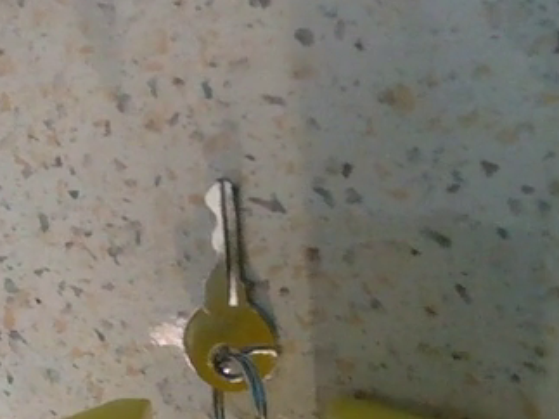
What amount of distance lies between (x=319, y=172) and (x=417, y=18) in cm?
2.3

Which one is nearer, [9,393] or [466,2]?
[466,2]

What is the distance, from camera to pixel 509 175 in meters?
0.079

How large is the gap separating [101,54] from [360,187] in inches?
1.71

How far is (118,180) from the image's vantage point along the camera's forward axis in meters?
0.102

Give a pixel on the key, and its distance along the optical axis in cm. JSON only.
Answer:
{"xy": [225, 296], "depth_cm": 9.7}

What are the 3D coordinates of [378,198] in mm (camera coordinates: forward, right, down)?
(86, 12, -1)

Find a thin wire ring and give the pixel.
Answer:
(241, 416)

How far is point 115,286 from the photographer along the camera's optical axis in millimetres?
107

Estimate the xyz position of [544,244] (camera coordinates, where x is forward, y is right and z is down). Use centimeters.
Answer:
(7.9, 3.0, 0.4)

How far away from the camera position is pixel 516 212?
79 millimetres

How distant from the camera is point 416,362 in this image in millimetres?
89

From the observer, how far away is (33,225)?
11.2cm

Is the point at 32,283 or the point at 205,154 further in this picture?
the point at 32,283

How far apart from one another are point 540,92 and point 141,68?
0.174 feet

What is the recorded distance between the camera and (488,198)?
0.080 m

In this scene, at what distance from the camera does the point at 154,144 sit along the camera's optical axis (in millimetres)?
98

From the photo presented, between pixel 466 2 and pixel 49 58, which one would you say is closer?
pixel 466 2

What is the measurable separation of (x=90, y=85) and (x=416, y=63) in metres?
0.049
